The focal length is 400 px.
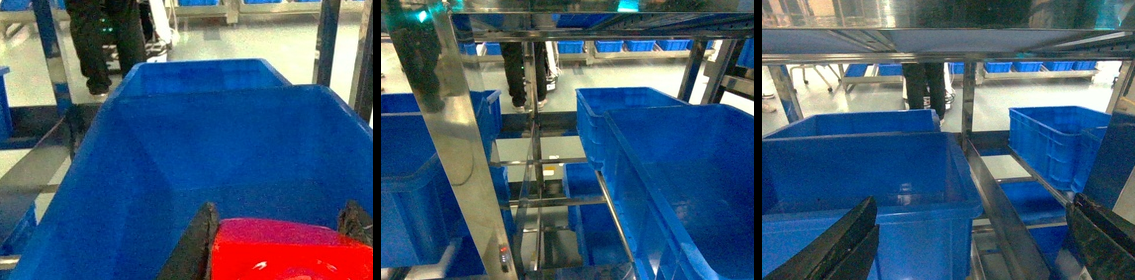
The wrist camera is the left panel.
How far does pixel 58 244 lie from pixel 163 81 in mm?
753

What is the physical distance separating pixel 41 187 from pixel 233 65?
0.538 meters

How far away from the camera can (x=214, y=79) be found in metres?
1.055

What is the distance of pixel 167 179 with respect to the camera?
634 mm

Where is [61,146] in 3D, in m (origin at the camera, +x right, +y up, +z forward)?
(-0.284, -0.015, 0.971)

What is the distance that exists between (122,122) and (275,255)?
528 mm

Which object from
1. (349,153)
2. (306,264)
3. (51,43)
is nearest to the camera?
(306,264)

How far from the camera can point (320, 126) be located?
578 mm

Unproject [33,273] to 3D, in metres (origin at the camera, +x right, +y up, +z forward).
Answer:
(-0.102, -0.090, 0.288)

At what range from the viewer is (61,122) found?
97.2cm

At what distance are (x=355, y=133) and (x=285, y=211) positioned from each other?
171 millimetres

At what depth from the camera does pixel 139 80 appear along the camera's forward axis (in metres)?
0.963

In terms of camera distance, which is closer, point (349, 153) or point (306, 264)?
point (306, 264)

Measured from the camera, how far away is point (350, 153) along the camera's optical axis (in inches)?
18.69

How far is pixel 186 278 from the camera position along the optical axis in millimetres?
72

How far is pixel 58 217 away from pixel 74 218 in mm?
34

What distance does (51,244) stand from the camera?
31.9cm

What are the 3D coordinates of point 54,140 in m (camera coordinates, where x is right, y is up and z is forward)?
(-0.292, 0.001, 0.938)

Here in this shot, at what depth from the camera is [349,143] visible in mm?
478

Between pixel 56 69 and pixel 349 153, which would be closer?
pixel 349 153

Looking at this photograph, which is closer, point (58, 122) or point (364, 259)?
point (364, 259)

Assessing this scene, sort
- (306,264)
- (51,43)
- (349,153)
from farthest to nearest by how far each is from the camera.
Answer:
(51,43) → (349,153) → (306,264)

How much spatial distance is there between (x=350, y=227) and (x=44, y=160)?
86.0cm
